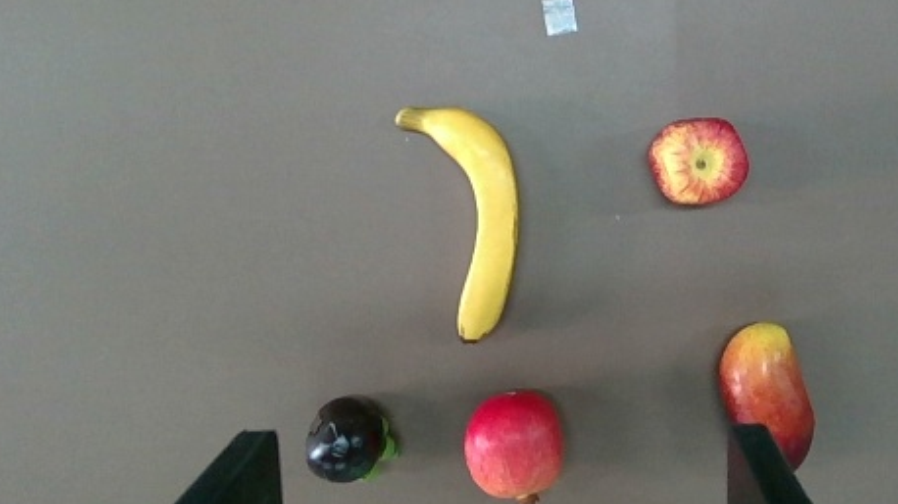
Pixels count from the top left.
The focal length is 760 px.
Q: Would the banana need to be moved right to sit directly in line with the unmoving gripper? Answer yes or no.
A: yes
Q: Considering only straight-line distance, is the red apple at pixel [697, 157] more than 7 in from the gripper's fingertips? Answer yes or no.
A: yes
